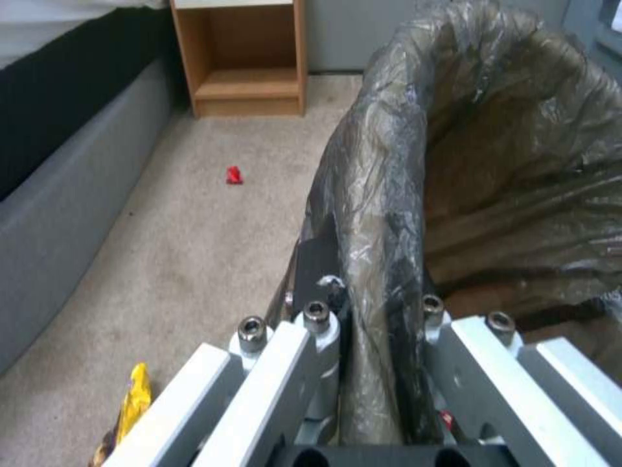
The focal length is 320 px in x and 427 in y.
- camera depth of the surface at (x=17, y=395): 0.504 meters
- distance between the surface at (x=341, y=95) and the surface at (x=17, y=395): 1.084 meters
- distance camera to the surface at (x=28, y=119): 0.543 meters
